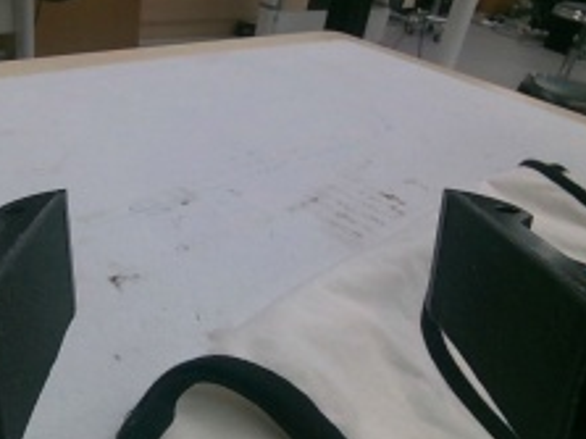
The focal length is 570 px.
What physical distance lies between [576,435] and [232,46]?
0.556 m

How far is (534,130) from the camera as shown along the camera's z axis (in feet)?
1.757

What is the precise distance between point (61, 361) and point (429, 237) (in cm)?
20.4

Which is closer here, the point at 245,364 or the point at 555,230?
the point at 245,364

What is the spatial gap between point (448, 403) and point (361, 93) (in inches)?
14.24

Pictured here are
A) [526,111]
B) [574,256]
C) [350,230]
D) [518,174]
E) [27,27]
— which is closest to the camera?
[350,230]

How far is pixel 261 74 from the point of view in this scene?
1.709 ft

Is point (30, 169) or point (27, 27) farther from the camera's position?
point (27, 27)

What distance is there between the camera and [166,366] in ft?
0.650

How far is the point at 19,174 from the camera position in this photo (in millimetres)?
286

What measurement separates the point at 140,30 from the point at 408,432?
8.585ft

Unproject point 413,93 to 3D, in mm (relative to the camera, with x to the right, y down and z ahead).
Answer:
(110, -119, 561)

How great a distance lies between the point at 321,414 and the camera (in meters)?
0.182

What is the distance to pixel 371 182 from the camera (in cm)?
36.7

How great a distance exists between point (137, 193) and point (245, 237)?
65mm

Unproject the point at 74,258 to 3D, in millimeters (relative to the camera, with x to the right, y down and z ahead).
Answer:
(-95, 17, 237)

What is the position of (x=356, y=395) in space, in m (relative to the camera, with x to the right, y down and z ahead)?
(0.021, 0.063, 0.208)

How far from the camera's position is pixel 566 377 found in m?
0.079

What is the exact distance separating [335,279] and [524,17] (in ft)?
13.266

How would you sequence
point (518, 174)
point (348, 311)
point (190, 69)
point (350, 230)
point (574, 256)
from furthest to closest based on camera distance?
point (190, 69)
point (518, 174)
point (574, 256)
point (350, 230)
point (348, 311)

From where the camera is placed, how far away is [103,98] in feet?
1.310

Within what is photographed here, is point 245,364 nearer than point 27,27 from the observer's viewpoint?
Yes

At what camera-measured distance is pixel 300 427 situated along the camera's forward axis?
0.177 m
